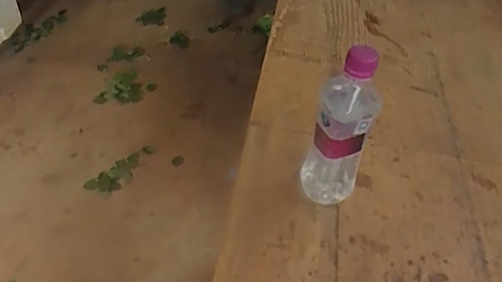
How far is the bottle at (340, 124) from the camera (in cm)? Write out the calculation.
Edges: (370, 46), (316, 202)
Physical size ≈ 18.2 cm
Size in the image = √((370 - 316)² + (202 - 46)²) = 165 px
Focal length ≈ 460 px
Distance = focal length · physical size / size in the image = 460 · 18.2 / 165 = 50.7 cm
